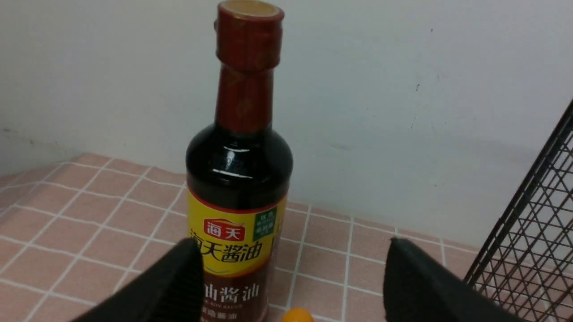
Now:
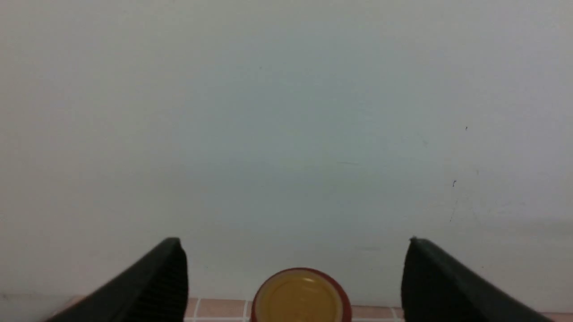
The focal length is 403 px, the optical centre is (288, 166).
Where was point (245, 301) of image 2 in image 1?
hidden
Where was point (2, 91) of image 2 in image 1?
out of view
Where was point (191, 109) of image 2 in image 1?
out of view
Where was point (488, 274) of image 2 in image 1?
[441, 197]
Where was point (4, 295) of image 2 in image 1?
[31, 140]
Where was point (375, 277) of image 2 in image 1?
[342, 181]
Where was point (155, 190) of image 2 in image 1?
[175, 51]
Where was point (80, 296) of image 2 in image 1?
[94, 152]
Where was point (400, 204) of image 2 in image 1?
[371, 102]
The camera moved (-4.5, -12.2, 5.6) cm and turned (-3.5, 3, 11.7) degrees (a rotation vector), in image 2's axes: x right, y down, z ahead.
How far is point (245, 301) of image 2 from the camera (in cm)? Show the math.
In image 1: hidden, so can't triangulate
Depth ~ 39.9 cm
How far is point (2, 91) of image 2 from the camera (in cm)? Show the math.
In image 1: out of view, so can't triangulate
Depth ~ 25.1 cm
